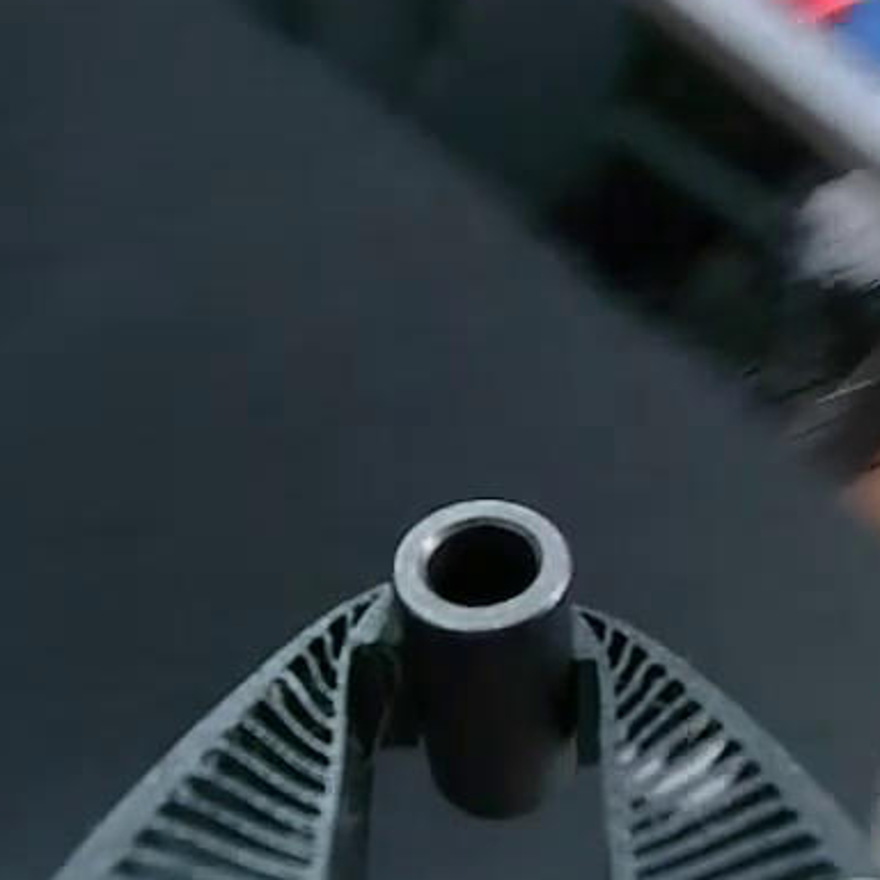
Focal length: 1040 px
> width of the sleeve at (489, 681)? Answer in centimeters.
2.0 cm
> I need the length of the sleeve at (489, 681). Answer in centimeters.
4.0 cm
